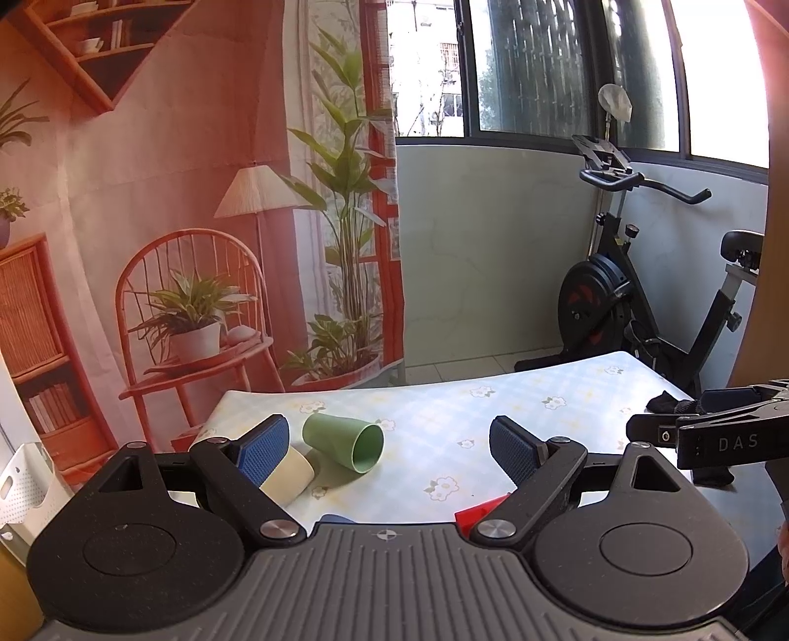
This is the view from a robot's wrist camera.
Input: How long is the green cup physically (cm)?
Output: 11.5
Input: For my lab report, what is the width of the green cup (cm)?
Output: 6.2
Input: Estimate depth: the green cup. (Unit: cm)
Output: 44.7
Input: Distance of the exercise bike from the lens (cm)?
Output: 120.7
